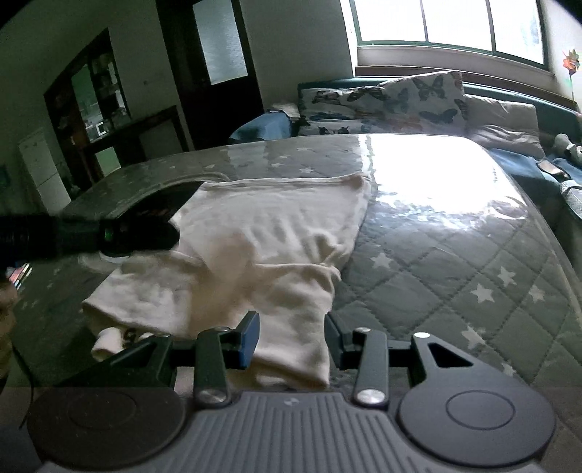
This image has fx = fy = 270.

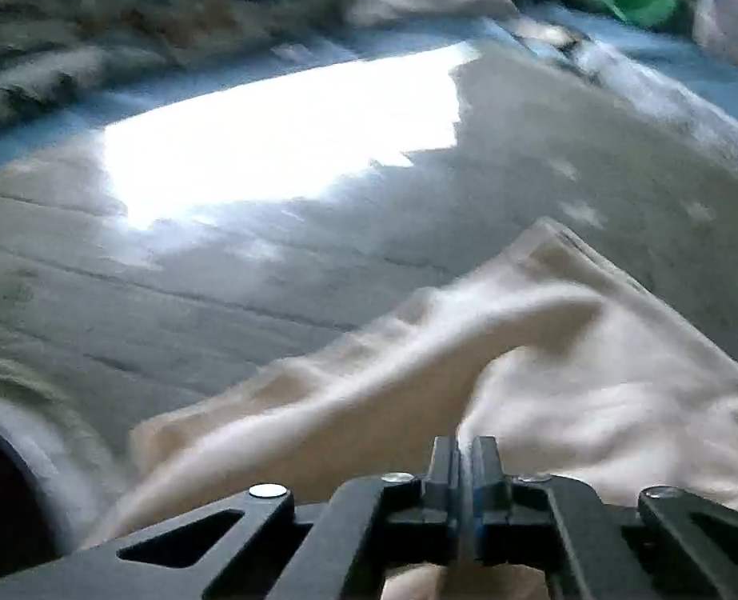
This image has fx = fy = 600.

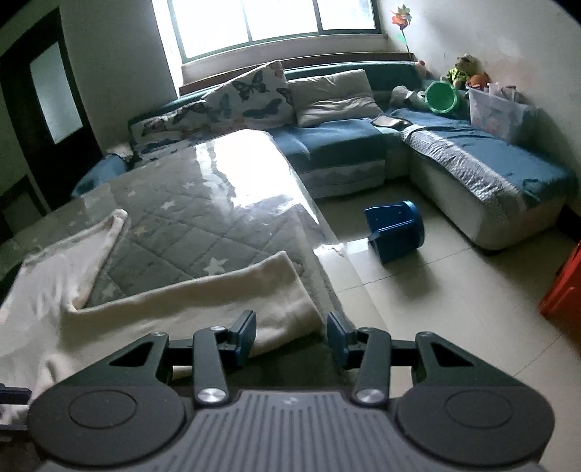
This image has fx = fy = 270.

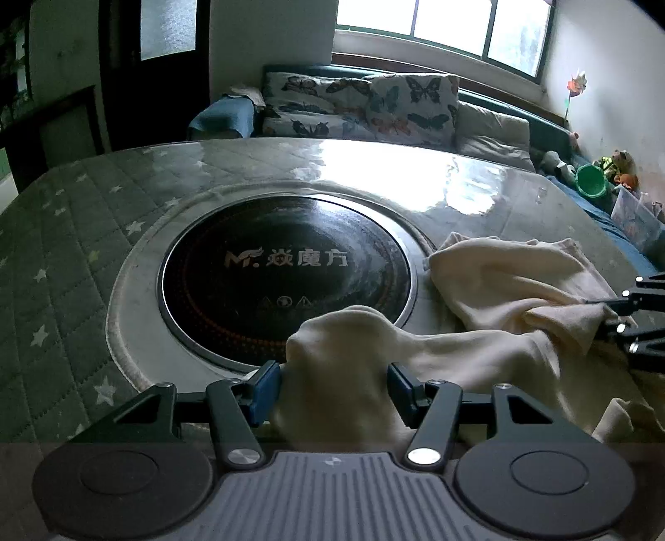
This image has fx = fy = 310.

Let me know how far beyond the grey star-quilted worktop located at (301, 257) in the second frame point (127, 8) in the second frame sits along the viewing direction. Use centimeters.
109.9
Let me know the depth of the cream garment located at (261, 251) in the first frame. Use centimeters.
27.5
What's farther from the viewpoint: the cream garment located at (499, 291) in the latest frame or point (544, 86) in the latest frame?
point (544, 86) in the latest frame
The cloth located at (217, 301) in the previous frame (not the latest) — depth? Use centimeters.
19.6
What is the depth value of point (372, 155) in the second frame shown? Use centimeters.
40.1
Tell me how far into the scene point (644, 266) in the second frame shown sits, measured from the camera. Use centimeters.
31.1
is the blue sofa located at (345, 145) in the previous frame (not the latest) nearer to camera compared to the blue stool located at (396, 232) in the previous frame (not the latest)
No
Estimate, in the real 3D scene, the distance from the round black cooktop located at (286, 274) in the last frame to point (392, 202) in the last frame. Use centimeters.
18.5
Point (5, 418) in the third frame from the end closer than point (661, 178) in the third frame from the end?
Yes
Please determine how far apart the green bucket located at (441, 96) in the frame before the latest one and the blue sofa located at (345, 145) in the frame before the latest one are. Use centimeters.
91.7
